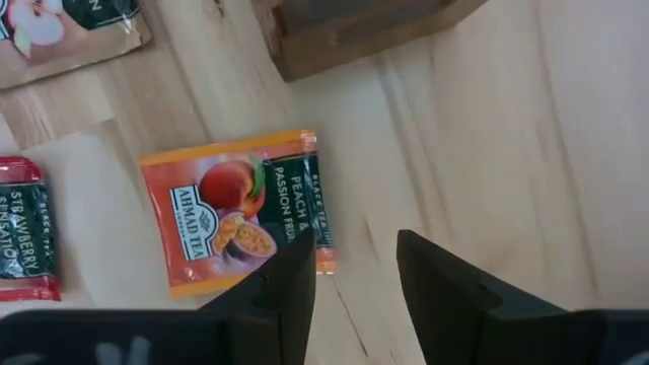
Prompt: Camera distance of the surface at 269,286 in mm?
Response: 68 millimeters

Prompt: How far into the scene is the surface at 560,138, counting from the camera in mm?
Response: 149 millimeters

Prompt: At what distance from the camera does the surface at 29,222 appear in mm?
Response: 142 millimeters

Prompt: How far away does the surface at 32,167 sit from the point where this was shot in mm?
Response: 141 millimeters

